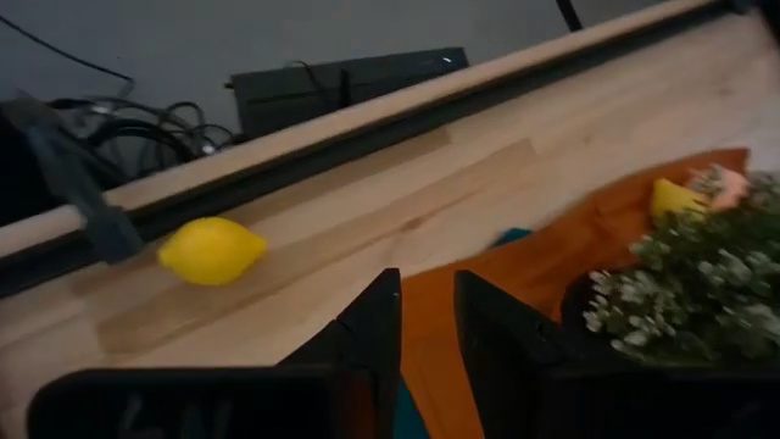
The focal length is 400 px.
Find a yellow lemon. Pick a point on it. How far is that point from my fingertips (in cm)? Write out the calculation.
Where the fingertips would meet: at (429, 292), depth ≈ 11.0 cm
Yellow lemon: at (212, 249), depth ≈ 24.0 cm
Forward = object depth − fingertip depth = 24.0 − 11.0 = 13.0 cm
Right of the fingertips ≈ -12.0 cm
Down from the fingertips ≈ -0.3 cm
Distance = √(forward² + right² + down²) = √(13.0² + (-12.0)² + (-0.3)²) = 17.7 cm
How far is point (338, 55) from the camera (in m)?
1.25
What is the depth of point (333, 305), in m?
0.29
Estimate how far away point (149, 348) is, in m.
0.25
